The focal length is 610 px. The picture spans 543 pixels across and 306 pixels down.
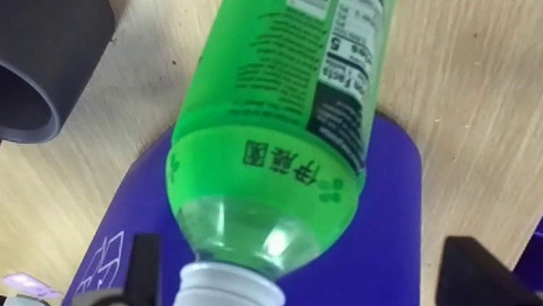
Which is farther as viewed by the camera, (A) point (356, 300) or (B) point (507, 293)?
(A) point (356, 300)

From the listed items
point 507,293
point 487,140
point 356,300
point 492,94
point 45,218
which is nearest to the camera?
point 507,293

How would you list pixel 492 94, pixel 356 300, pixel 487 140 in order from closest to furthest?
pixel 356 300
pixel 492 94
pixel 487 140

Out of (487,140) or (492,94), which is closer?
(492,94)

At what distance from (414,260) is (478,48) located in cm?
11.8

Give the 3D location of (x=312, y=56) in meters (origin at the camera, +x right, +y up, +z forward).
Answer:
(0.012, 0.030, 0.198)

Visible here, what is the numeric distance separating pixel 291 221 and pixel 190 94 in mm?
61

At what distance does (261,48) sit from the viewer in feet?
0.652

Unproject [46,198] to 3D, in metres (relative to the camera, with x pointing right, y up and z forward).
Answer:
(-0.234, -0.047, 0.609)

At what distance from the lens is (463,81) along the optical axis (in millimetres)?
348

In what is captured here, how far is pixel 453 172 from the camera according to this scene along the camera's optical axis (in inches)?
16.19

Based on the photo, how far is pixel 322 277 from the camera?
0.303 m

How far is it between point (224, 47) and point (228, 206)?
0.059 meters

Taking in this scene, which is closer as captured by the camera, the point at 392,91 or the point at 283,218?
the point at 283,218

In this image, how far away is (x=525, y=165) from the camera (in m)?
0.390

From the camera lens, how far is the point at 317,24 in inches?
8.13

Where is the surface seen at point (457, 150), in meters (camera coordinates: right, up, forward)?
(0.113, 0.001, 0.394)

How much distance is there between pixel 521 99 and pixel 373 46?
0.535 ft

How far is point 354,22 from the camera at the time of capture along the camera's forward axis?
0.702 feet

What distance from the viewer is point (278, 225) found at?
0.177 meters

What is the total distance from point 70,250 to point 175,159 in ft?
1.923

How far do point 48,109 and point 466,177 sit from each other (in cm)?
26.7

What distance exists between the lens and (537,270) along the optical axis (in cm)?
105.9
